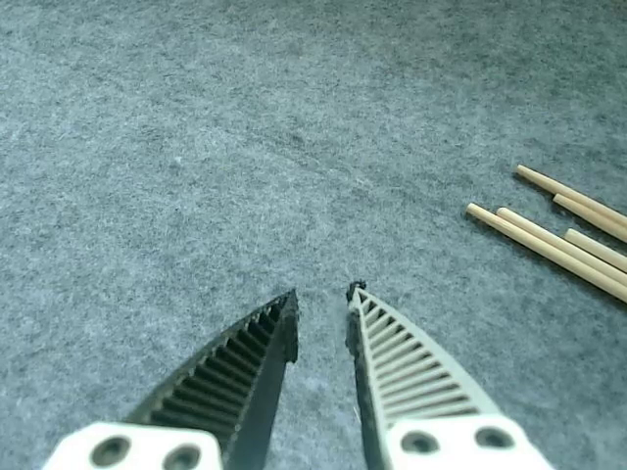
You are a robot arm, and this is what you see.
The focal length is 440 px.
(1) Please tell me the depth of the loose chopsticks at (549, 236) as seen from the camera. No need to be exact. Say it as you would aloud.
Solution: One hundred ninety millimetres.
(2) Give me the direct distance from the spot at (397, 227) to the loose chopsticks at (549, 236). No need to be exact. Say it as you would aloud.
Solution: Sixty-four millimetres.
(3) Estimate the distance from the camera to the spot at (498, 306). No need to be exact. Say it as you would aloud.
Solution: One hundred eighty millimetres.
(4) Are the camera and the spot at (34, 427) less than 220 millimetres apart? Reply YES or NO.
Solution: YES.
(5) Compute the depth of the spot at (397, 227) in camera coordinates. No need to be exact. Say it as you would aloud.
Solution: One hundred ninety-nine millimetres.
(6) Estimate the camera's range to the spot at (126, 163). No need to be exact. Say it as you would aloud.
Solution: Two hundred nineteen millimetres.
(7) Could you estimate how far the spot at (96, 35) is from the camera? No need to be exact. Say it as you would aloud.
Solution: Two hundred sixty-five millimetres.
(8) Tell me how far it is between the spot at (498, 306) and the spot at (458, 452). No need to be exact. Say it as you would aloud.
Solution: One hundred twenty-five millimetres.
